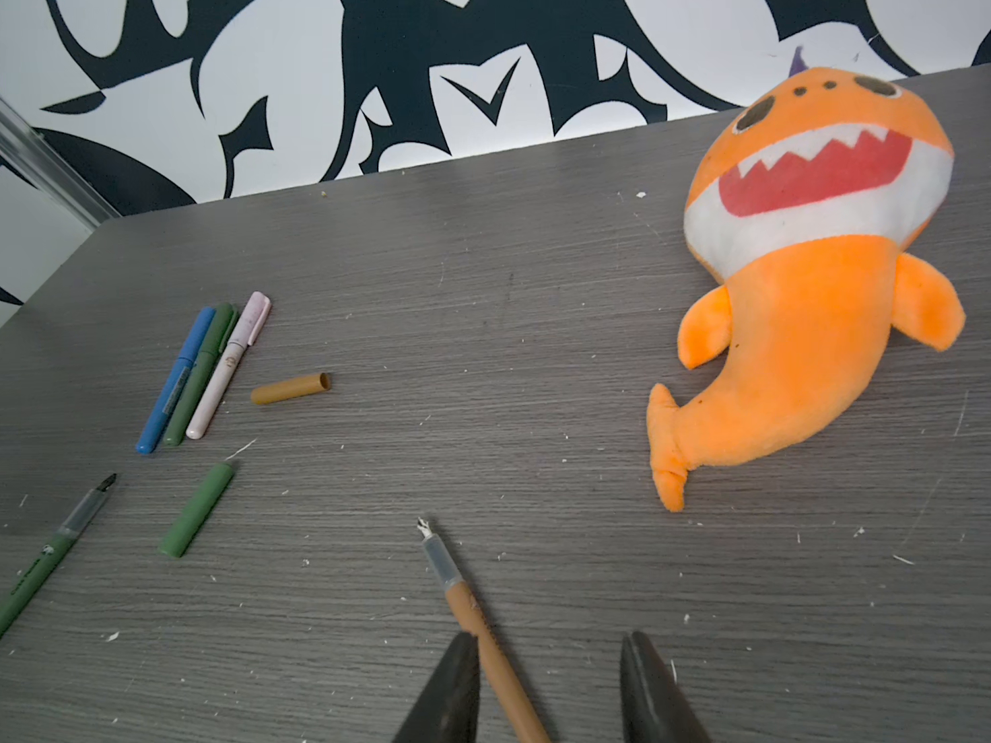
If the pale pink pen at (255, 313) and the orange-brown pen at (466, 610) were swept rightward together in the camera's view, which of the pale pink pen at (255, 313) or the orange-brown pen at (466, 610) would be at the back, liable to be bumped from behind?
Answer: The pale pink pen
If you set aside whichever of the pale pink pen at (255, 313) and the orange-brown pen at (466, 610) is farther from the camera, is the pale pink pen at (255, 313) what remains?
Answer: No
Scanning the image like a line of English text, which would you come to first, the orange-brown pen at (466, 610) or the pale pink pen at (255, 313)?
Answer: The pale pink pen
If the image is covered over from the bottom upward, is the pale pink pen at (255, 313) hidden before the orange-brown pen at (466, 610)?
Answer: No
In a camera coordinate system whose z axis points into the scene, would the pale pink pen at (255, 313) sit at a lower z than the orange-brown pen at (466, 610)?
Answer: No
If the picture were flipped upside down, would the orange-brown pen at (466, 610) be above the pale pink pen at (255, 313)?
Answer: Yes
